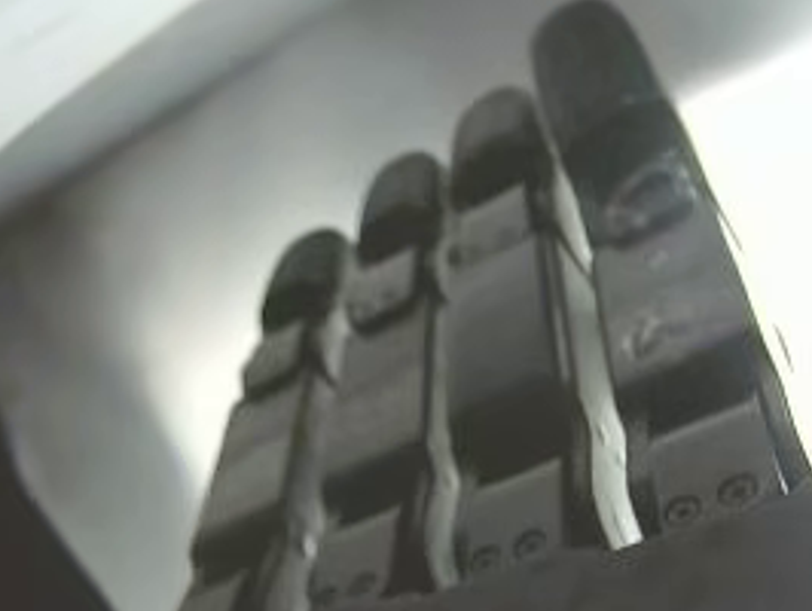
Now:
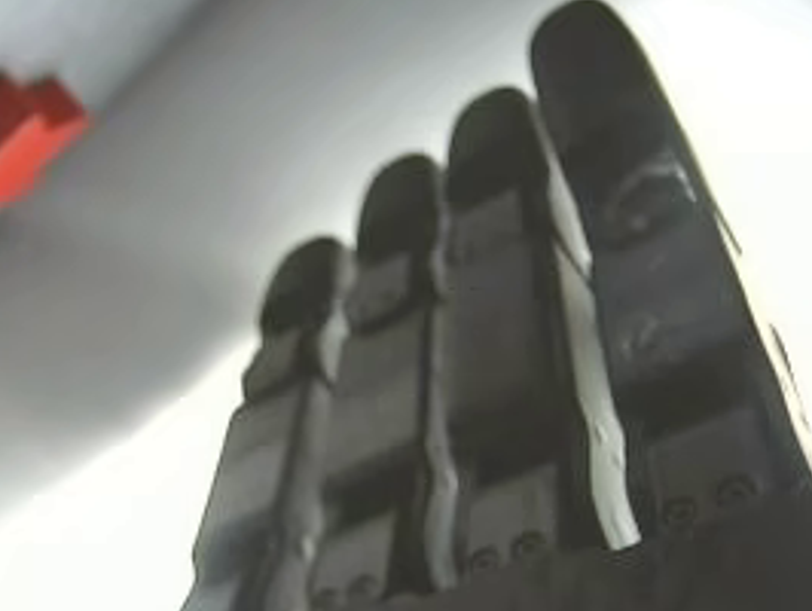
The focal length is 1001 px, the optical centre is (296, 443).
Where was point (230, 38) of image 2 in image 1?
out of view
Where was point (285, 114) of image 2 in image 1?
out of view
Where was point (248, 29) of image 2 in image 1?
out of view
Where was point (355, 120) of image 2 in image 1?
out of view
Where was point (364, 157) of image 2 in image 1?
out of view
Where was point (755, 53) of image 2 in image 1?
out of view
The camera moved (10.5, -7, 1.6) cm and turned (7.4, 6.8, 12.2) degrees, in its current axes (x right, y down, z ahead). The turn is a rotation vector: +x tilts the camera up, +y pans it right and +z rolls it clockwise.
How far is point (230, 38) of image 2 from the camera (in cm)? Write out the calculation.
Match in image 1: out of view, so can't triangulate
Depth ≈ 33.6 cm
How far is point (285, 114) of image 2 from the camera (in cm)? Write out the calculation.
Match in image 1: out of view, so can't triangulate
Depth ≈ 34.0 cm
